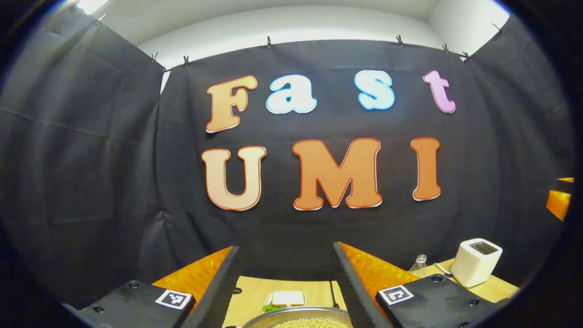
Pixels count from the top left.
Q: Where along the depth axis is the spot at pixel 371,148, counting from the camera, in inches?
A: Maybe 28.4 in.
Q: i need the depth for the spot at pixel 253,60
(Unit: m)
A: I'd say 0.887 m.
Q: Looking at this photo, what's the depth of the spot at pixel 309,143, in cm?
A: 75.9 cm.
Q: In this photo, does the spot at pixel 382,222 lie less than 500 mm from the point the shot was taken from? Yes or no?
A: no
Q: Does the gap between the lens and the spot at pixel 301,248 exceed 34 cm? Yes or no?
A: yes
